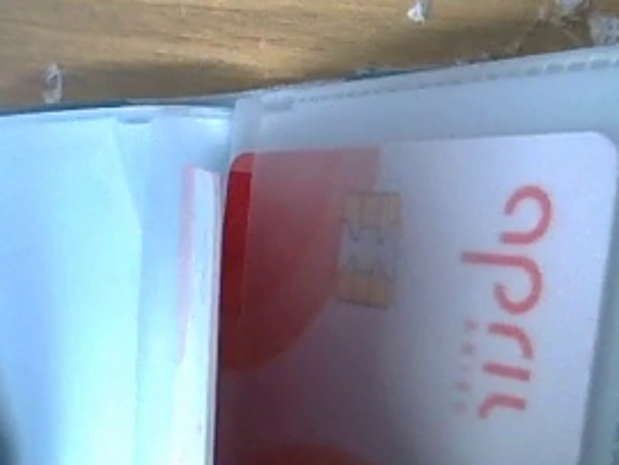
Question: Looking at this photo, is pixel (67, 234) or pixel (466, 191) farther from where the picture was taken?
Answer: Looks like pixel (67, 234).

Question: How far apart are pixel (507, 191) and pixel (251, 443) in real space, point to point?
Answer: That's roughly 43 mm.

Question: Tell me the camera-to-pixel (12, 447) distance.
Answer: I'd say 143 mm.

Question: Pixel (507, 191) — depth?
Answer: It's about 77 mm away.

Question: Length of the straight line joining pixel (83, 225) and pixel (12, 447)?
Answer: Around 43 mm.

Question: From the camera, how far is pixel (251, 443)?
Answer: 101 mm or so.

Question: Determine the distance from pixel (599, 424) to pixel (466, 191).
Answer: Close to 23 mm.

